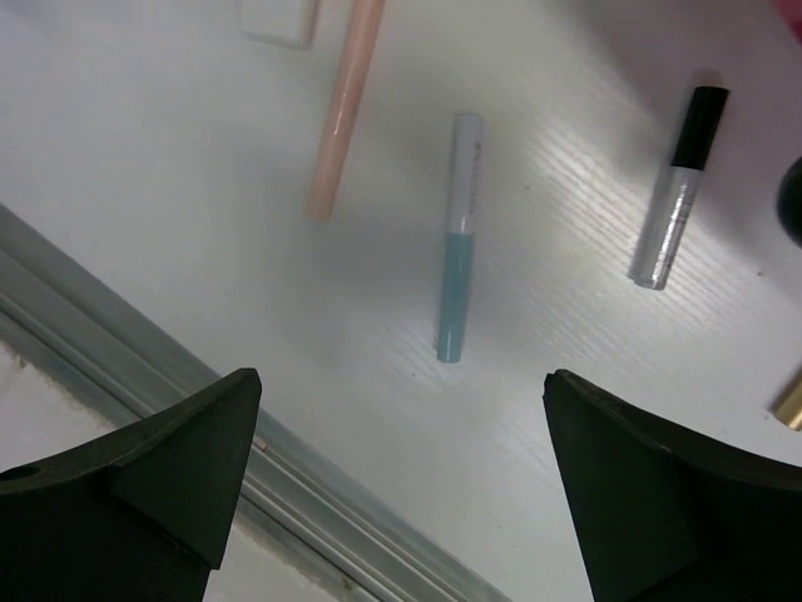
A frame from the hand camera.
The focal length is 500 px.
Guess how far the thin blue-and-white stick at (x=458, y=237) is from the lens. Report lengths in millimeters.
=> 247 mm
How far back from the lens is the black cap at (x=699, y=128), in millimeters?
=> 211 mm
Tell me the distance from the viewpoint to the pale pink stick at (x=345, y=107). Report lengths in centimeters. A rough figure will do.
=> 24 cm
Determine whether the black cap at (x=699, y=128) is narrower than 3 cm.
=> Yes
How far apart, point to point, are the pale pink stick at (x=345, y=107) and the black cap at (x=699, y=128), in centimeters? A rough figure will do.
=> 16 cm
